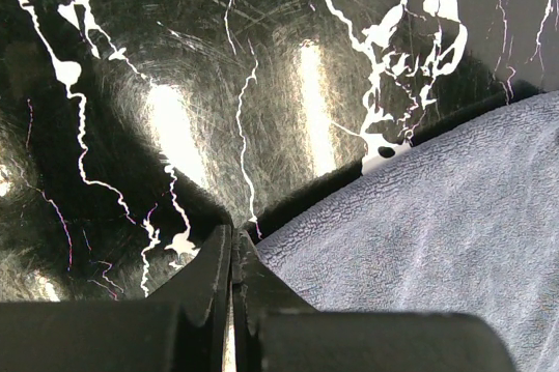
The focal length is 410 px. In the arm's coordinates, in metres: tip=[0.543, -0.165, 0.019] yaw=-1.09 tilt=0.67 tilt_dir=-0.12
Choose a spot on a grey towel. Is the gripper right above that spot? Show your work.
Grey towel: pixel (455, 227)
Spot straight below the gripper: (226, 231)
Gap right in the picture ≈ 0.111 m
Gap up in the picture ≈ -0.012 m
Picture right, in the arm's axes = (cos(yaw), sin(yaw)) = (cos(-1.09), sin(-1.09)) = (0.462, -0.887)
Picture up, in the arm's axes = (-sin(yaw), cos(yaw)) = (0.887, 0.462)
Move = gap right · picture right + gap up · picture up = 0.111 · (0.462, -0.887) + (-0.012) · (0.887, 0.462) = (0.041, -0.104) m
Goal = tip + move = (0.543, -0.165) + (0.041, -0.104) = (0.584, -0.269) m
Distance to move = √(0.041² + (-0.104)²) = 0.112 m
Lined up (within 0.02 m)? 0.112 ≥ 0.02, so no
